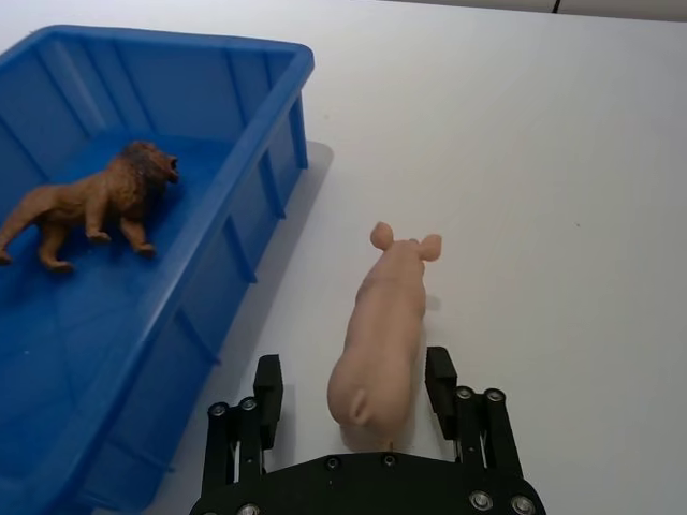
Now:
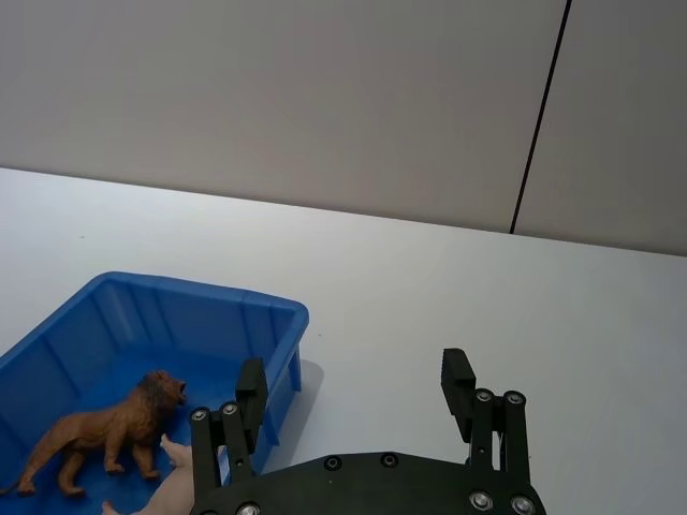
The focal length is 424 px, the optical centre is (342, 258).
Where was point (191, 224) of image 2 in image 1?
[159, 12]
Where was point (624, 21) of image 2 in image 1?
out of view
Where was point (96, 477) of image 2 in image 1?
[81, 252]
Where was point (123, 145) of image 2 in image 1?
out of view
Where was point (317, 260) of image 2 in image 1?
[314, 42]
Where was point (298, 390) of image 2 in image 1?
[304, 166]
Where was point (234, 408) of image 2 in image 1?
on the gripper
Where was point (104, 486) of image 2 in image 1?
[92, 261]
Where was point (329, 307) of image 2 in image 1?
[332, 88]
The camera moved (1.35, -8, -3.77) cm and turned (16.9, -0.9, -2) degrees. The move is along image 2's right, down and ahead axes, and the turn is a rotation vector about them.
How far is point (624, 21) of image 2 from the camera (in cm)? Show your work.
Match in image 1: out of view, so can't triangulate
Depth ≈ 35.8 cm
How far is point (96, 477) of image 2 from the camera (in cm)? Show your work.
Match in image 1: (81, 252)
Lens distortion: small
With the camera's turn undone = (81, 252) rotated by (-16.9, 0.9, 2) degrees = (79, 370)
Disparity in y = 370 - 477 = -107 px
Pixels from centre = 370 - 258 = 112 px
Depth = (focal length × move down - pixels from centre × move ahead) / disparity = (424 × (-8) - 112 × (-3.77)) / (-107) = (-3392 - (-422.24)) / (-107) = -2969.76 / (-107) = 27.8 cm
